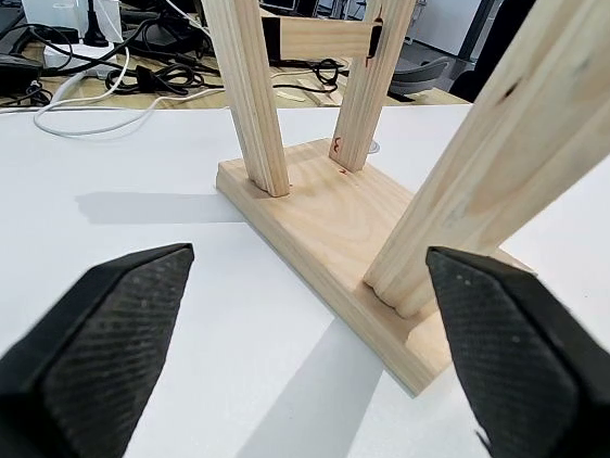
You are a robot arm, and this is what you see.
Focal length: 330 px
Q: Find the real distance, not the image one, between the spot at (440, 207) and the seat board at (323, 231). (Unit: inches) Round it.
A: Approx. 5 inches
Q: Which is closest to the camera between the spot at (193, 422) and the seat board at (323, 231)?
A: The spot at (193, 422)
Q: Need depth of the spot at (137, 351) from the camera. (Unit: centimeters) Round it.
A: Approx. 7 centimeters
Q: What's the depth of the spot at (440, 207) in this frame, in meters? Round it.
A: Approx. 0.14 meters
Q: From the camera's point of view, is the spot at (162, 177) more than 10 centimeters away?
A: Yes
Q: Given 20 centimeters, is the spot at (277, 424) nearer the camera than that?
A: Yes
